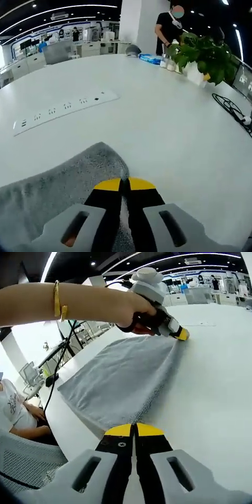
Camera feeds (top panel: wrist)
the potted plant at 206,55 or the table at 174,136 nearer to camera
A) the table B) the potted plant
A) the table

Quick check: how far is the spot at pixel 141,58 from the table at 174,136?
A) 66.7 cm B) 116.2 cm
A) 66.7 cm

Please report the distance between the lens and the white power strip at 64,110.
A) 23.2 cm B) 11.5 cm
A) 23.2 cm

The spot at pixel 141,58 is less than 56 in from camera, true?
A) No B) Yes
B) Yes

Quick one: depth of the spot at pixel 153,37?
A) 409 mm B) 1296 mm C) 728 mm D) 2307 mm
D) 2307 mm

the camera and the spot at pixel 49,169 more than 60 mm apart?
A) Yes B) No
A) Yes

